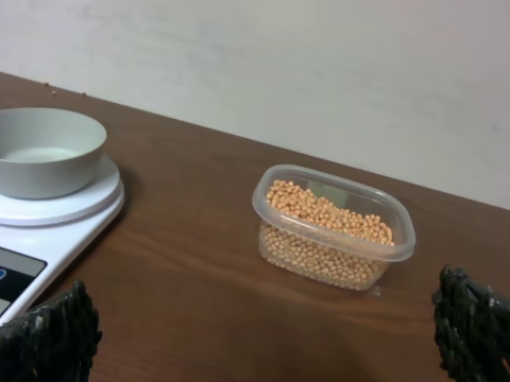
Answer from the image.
**Question:** Toward which side edge of the image should the white scale at pixel x=1, y=242 be moved to line up with the gripper?
**Answer:** Right.

**Question:** To be placed on the white scale at pixel x=1, y=242, does the bowl at pixel x=32, y=146 have to go down or up in the frame?
**Answer:** Down.

**Question:** Would the bowl at pixel x=32, y=146 be described as being to the right of the gripper?
**Answer:** No.

